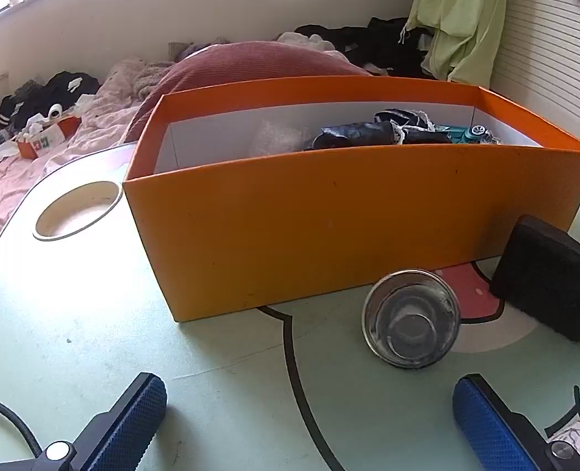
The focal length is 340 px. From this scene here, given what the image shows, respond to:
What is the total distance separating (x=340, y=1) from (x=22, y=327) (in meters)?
1.481

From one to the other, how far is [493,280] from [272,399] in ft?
0.373

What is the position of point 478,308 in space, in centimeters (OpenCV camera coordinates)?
(8.7, 3.2, 13.7)

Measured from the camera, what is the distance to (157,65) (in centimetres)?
104.6

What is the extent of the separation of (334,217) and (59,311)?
141 millimetres

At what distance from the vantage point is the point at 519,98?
0.835 m

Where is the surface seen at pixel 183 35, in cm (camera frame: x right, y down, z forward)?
(-42.5, -80.6, 113.5)

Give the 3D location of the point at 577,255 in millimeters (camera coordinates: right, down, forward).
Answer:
(118, 4, 104)

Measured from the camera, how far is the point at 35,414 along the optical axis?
9.6cm

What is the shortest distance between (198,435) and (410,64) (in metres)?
1.315

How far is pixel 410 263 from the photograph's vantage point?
5.78 inches

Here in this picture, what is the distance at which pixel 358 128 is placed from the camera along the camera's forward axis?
175 mm

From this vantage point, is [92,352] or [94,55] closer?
[92,352]

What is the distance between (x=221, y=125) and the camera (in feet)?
0.681

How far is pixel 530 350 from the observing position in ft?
0.383

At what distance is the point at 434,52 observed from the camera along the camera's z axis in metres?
0.941

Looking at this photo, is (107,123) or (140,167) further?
(107,123)

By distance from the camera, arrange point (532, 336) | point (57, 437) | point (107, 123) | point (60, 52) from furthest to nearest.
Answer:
point (60, 52), point (107, 123), point (532, 336), point (57, 437)

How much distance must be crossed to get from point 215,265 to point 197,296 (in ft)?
0.057

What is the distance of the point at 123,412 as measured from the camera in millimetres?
78

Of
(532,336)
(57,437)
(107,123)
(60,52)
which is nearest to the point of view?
(57,437)

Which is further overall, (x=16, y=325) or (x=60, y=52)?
(x=60, y=52)

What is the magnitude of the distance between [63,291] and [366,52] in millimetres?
1321
